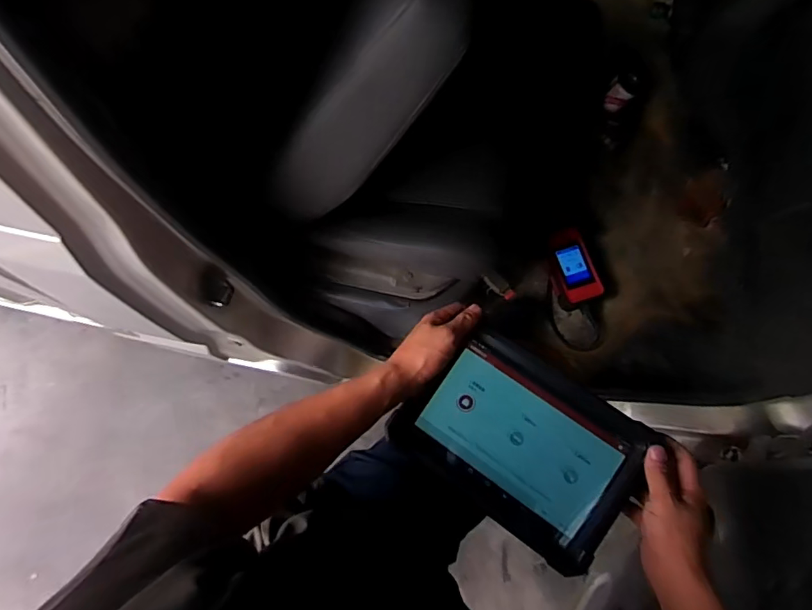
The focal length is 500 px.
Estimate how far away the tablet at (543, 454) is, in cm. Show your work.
Edges: (407, 400), (611, 526)
True size ≈ 28.5 cm
Size in the image = √((611 − 407)² + (526 − 400)²) = 240 px
Depth = focal length × true size / size in the image = 500 × 28.5 / 240 = 59.4 cm
